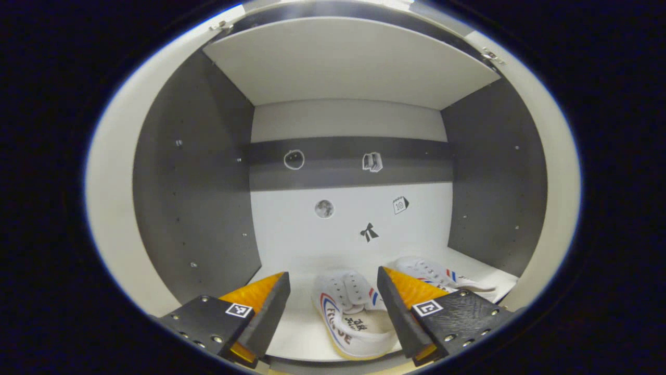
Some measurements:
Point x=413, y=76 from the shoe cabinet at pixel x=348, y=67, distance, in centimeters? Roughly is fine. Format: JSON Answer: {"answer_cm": 14}
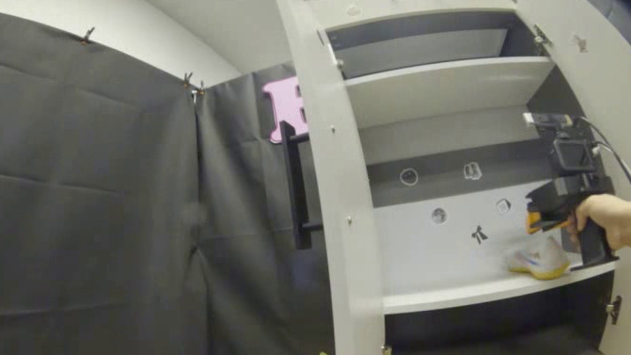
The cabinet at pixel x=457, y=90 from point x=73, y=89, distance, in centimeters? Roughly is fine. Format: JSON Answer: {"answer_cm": 125}
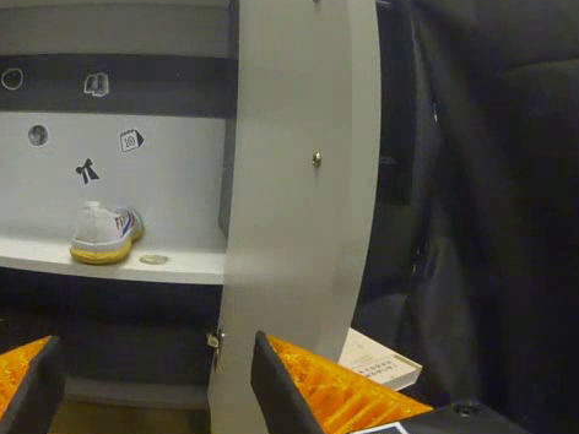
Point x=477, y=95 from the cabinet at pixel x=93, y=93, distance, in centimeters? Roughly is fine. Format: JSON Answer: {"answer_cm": 90}
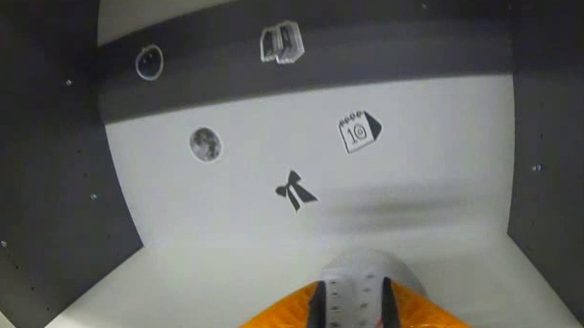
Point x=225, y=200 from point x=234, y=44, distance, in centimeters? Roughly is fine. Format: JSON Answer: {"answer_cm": 19}
